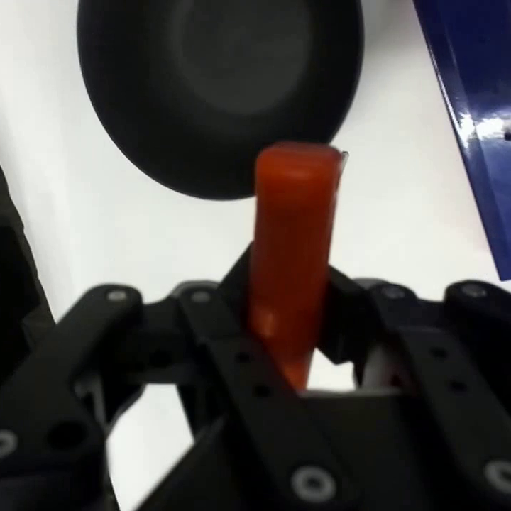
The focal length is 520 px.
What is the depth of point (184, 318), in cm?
12.3
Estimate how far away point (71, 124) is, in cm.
45.6
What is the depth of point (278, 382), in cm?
9.1
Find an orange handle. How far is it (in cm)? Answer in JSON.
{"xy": [292, 249], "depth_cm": 13.2}
